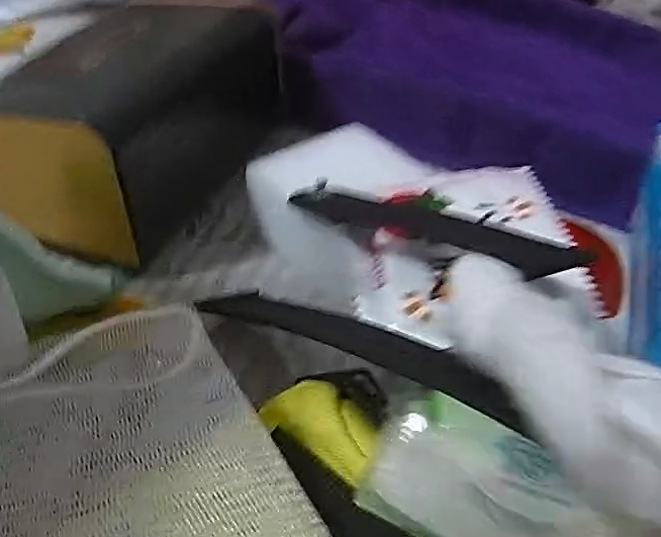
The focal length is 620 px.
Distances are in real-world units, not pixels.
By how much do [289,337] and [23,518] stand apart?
97mm

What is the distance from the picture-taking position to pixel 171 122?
19.8 cm

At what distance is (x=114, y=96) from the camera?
179mm

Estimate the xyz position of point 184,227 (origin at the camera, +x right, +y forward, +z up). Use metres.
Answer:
(-0.053, 0.224, 0.016)

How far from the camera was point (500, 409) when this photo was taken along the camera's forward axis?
0.103 meters

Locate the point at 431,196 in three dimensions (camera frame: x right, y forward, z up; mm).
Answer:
(30, 184, 22)

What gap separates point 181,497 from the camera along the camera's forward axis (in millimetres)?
122

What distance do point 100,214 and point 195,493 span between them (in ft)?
0.355

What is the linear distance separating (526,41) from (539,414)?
356mm

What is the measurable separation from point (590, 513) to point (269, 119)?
0.212 metres

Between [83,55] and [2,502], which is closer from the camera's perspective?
[2,502]

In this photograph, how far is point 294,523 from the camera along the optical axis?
0.120 metres

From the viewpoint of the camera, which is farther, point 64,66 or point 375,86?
point 375,86

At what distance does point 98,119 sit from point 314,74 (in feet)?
0.392

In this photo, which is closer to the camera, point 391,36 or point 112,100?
point 112,100

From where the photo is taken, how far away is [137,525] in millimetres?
116

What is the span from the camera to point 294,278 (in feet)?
0.687

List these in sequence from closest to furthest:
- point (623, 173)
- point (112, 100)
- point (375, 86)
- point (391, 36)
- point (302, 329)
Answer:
point (302, 329)
point (112, 100)
point (623, 173)
point (375, 86)
point (391, 36)

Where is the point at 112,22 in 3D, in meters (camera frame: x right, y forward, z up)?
(-0.082, 0.233, 0.105)

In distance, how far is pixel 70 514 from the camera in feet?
0.377

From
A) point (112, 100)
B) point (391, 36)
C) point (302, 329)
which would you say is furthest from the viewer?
point (391, 36)

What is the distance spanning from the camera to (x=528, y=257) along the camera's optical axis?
12.9 cm

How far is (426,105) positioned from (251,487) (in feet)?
0.593
